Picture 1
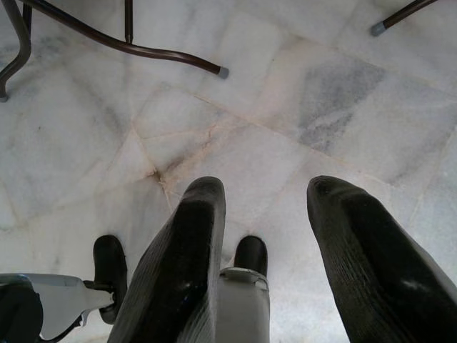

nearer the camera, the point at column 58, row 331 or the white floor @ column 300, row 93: point at column 58, row 331
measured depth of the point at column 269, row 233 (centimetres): 65.3
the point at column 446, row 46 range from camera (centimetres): 68.0
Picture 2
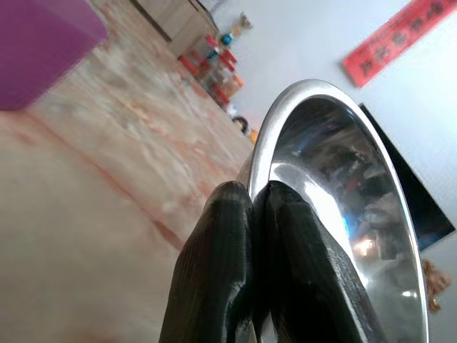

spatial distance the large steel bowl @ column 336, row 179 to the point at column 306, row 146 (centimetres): 4.4
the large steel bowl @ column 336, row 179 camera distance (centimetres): 20.8
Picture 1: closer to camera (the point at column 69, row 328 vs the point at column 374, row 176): point at column 69, row 328
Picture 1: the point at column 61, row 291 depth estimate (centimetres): 42.0
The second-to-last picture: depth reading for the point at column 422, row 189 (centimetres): 63.1
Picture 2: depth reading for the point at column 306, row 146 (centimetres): 18.1
